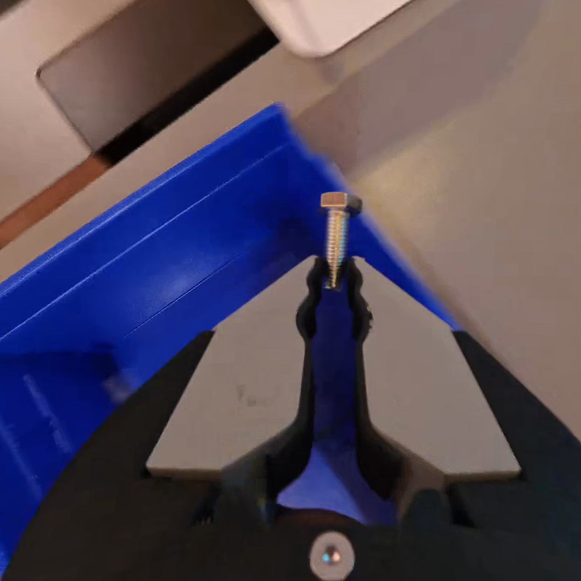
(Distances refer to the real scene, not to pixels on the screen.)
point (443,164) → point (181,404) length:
26 cm
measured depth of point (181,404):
8 cm
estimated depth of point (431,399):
7 cm
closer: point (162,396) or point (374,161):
Point (162,396)
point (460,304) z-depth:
25 cm
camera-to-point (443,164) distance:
27 cm
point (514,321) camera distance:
24 cm
